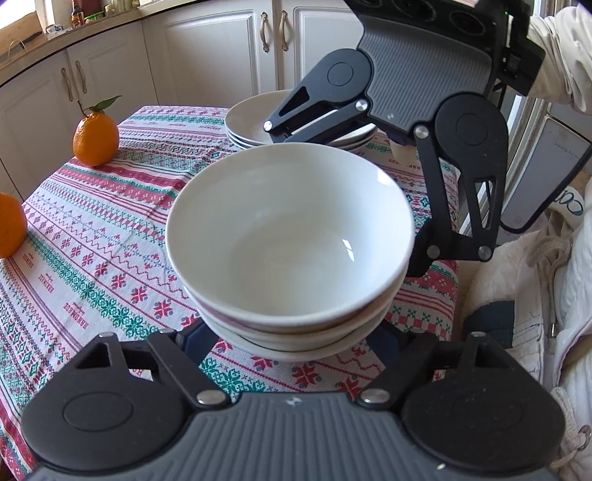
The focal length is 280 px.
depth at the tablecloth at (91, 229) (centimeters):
24.3
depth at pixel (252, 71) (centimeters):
82.4
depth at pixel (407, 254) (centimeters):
9.9
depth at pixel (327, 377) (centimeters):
15.4
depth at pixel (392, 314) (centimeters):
18.0
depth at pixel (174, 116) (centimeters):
43.2
